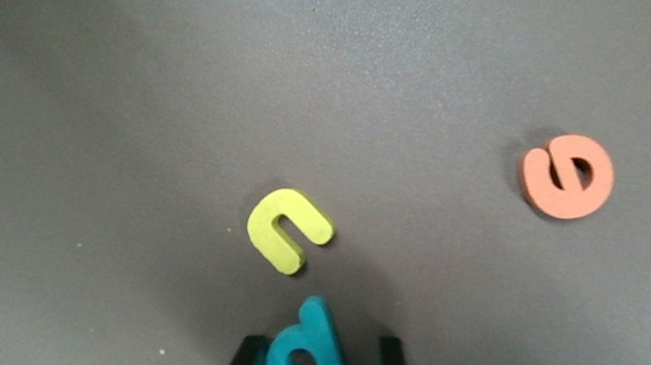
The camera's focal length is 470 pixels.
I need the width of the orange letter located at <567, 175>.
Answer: 2.7 cm
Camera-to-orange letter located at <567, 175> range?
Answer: 14.1 cm
